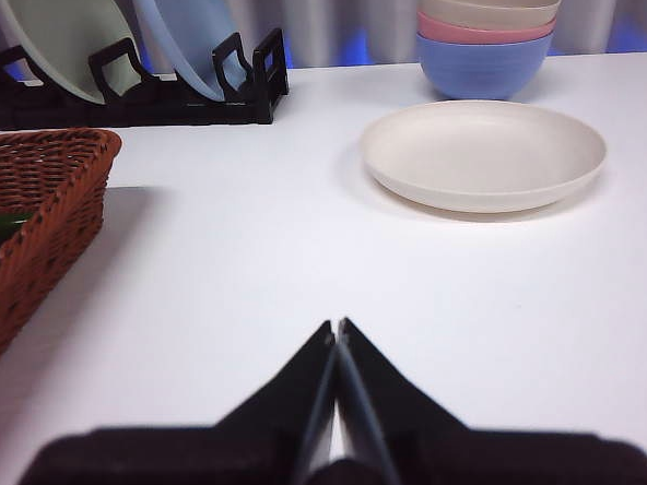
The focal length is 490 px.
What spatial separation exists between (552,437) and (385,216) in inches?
13.03

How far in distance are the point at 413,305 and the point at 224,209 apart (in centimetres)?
19.1

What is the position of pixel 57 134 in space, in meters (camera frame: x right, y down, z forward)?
(-0.204, -0.083, 0.386)

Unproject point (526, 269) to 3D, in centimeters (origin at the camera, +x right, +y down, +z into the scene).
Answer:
(13.2, 1.7, 31.8)

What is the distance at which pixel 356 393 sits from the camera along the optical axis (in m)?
0.096

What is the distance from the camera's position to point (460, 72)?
0.521m

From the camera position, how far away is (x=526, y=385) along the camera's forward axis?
0.800ft

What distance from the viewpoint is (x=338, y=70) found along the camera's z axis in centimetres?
73.8

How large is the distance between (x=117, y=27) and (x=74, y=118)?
0.491ft

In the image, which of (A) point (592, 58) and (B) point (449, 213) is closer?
(B) point (449, 213)

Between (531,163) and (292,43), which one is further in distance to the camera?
(292,43)

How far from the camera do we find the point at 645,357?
0.826 feet

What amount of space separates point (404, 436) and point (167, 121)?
0.578m

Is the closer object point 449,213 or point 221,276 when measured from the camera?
point 221,276

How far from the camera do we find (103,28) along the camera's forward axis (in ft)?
2.093

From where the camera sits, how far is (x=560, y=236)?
344mm

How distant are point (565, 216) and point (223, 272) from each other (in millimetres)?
254

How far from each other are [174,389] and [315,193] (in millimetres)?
214

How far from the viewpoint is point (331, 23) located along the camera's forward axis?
28.27 inches

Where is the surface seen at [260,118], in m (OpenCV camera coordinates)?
(-0.072, -0.143, 0.568)

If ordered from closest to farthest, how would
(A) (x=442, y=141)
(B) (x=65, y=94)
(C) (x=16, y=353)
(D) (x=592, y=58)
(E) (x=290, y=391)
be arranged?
(E) (x=290, y=391) < (C) (x=16, y=353) < (A) (x=442, y=141) < (B) (x=65, y=94) < (D) (x=592, y=58)

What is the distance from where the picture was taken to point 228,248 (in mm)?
364

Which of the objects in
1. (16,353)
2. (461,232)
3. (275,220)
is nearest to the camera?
(16,353)
